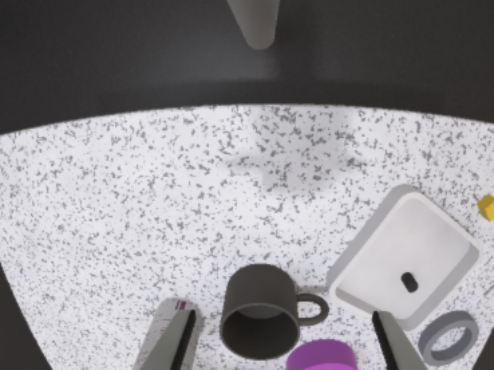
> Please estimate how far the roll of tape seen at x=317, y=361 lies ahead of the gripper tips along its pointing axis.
19.3cm
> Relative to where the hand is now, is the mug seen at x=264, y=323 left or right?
left
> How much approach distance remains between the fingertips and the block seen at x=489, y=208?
21.6cm
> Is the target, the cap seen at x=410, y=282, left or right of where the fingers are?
right
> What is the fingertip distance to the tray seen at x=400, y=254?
29.5cm
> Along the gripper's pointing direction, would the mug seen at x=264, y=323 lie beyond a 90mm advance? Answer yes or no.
yes
